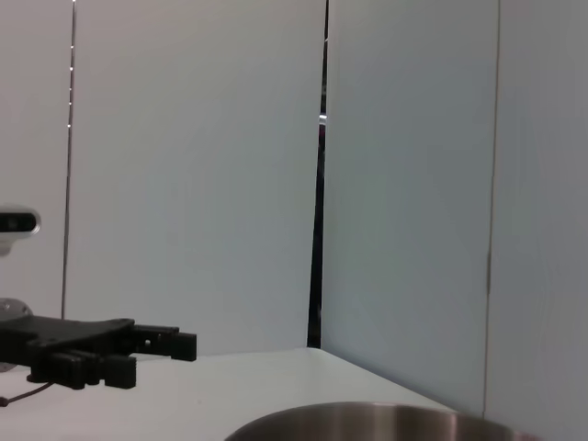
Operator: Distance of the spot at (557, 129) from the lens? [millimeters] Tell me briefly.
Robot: The estimated depth of the spot at (557, 129) from the camera is 566 mm.
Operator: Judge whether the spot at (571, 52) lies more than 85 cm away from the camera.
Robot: No
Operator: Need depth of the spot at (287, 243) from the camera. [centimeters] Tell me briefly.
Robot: Along the camera's viewing axis, the spot at (287, 243) is 95.1 cm out.
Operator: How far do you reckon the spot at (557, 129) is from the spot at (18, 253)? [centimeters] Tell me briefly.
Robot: Measured point to point, the spot at (557, 129) and the spot at (18, 253) are 68.0 cm apart.
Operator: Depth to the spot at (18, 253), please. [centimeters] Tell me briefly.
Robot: The range from the camera to the spot at (18, 253) is 75.8 cm.
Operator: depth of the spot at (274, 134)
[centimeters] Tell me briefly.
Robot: The depth of the spot at (274, 134) is 92.3 cm.
